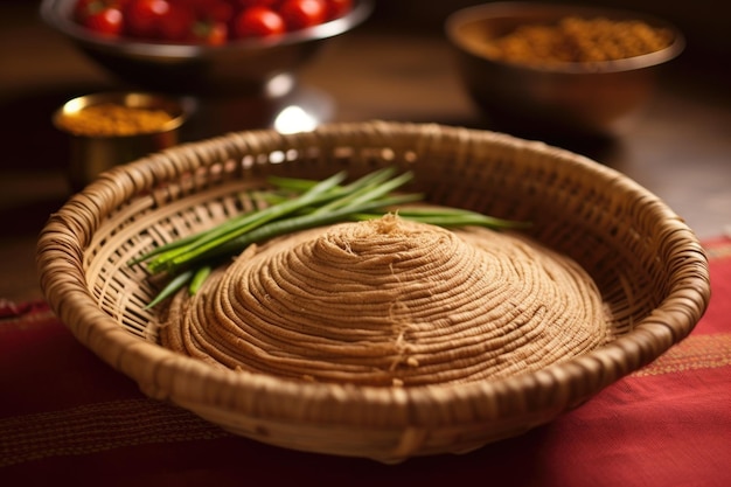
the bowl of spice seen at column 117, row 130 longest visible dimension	7.5 cm.
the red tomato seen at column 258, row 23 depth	86.2 cm.
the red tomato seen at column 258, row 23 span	3.3 cm.
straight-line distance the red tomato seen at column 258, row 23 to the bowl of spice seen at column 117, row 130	15.3 cm.
